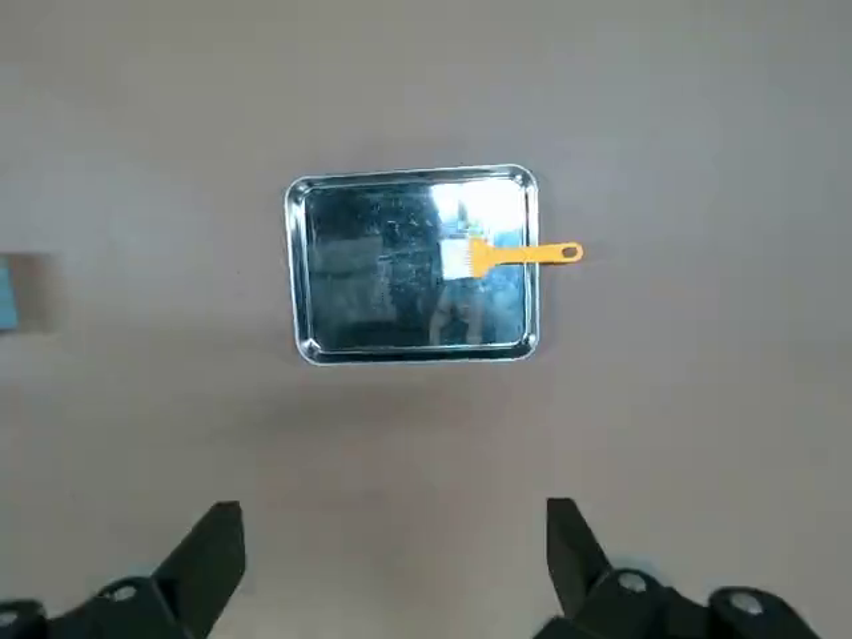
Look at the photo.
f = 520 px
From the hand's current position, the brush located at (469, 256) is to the right.
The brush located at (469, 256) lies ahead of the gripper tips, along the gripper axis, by 41 centimetres.
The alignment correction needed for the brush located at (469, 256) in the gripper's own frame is 5 centimetres to the right and 8 centimetres up.
